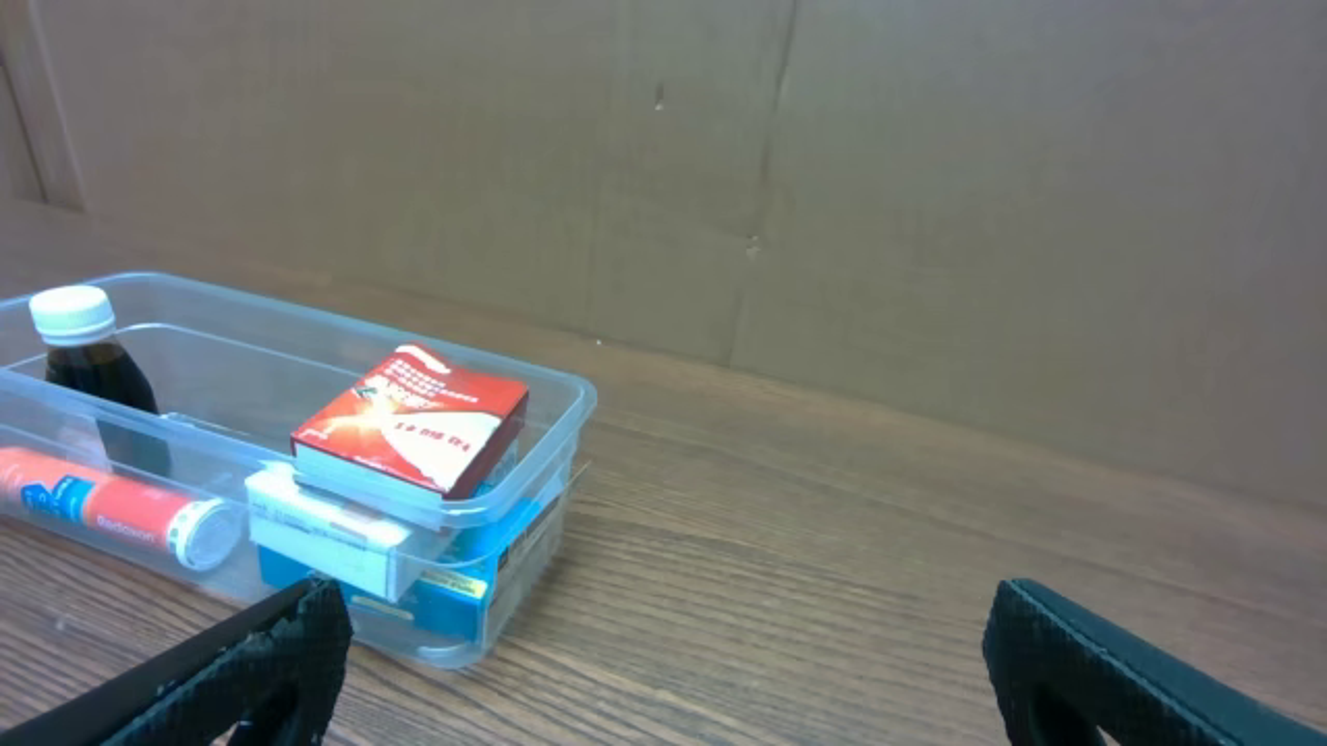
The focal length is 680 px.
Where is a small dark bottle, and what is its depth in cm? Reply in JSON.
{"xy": [94, 369], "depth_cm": 34.3}
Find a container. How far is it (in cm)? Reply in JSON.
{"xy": [245, 355], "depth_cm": 42.2}
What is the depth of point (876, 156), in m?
0.543
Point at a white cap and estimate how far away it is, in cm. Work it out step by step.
Pixel: (71, 309)
Edge pixels: (71, 287), (71, 345)
Size in pixels = 345 - 287 = 58 px
Actual size ≈ 2.9 cm
Distance from the camera = focal length * actual size / size in pixels = 680 * 2.9 / 58 = 34.0 cm
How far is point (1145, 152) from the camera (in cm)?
48.7
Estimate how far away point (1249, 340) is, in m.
0.509
